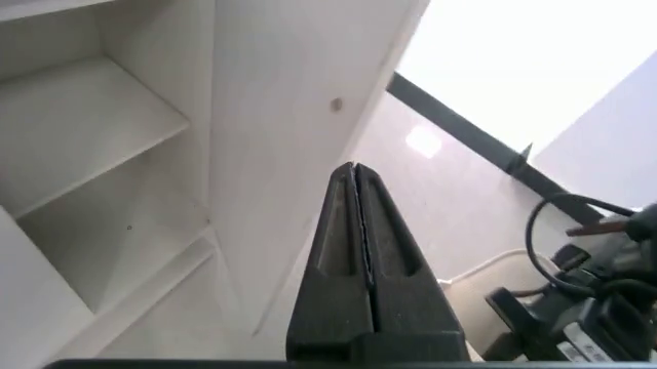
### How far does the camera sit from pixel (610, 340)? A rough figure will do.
8 in

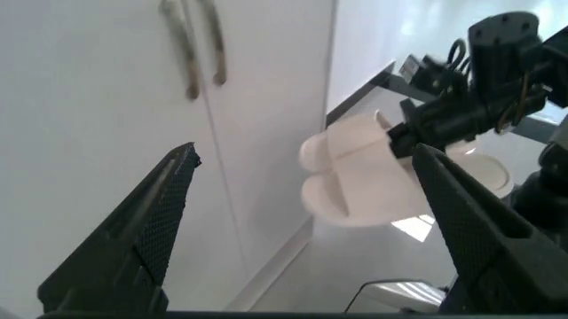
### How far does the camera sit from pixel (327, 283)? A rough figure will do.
29 in

